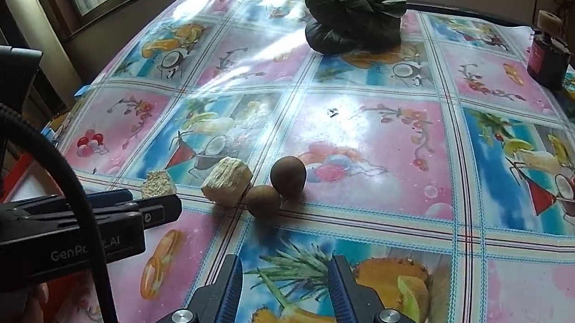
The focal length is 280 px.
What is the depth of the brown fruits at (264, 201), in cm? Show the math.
Real span ≈ 2.2 cm
Endpoints: (245, 203), (280, 200)
Span in the image = √((280 − 245)² + (203 − 200)²) = 35 px
Depth = focal length × real span ÷ span in the image = 280 × 2.2 ÷ 35 = 17.6 cm
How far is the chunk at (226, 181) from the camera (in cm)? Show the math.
Real span ≈ 3.3 cm
Endpoints: (215, 203), (239, 159)
Span in the image = √((239 − 215)² + (203 − 159)²) = 50 px
Depth = focal length × real span ÷ span in the image = 280 × 3.3 ÷ 50 = 18.5 cm
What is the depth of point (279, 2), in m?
0.38
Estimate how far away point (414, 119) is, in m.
0.21
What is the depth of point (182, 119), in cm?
27.9
